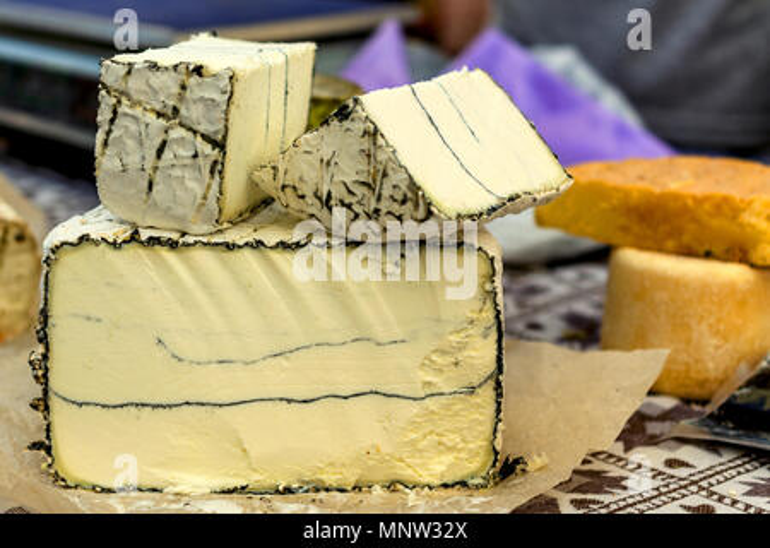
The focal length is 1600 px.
Camera-to-cheese with gray rind at (260, 362) range? Reply in plain English.
The cheese with gray rind at (260, 362) lies at roughly 0.66 m from the camera.
